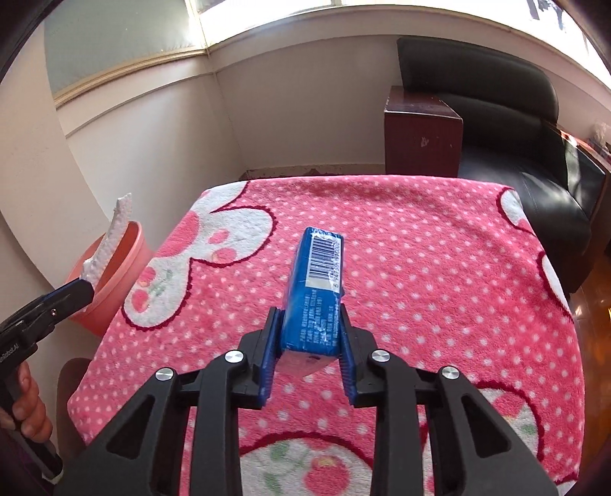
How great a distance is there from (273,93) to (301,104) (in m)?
0.174

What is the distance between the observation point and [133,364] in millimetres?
175

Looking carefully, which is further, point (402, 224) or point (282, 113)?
point (282, 113)

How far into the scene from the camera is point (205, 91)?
102.3 centimetres

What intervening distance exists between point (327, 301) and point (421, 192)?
0.774ft

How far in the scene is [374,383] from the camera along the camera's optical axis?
0.070 m

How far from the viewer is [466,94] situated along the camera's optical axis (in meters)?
0.630

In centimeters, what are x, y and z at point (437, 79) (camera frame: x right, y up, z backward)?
(52.5, 69.3, -64.4)

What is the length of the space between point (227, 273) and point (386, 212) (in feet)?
0.657

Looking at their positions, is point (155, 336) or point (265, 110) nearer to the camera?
point (155, 336)

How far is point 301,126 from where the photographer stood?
1.204 metres

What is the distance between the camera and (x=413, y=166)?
482mm

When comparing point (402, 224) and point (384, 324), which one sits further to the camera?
point (402, 224)

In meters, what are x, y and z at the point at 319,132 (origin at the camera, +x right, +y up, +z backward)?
(0.070, 0.671, -1.205)

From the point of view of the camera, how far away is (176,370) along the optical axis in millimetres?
171

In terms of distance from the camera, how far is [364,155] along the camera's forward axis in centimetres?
124.2

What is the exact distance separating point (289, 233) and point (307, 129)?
1147 millimetres

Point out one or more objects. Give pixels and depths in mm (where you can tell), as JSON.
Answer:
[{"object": "black sofa", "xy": [508, 110]}, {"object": "blue tissue pack", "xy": [317, 290], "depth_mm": 111}, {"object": "dark wooden cabinet", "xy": [422, 133], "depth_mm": 420}]
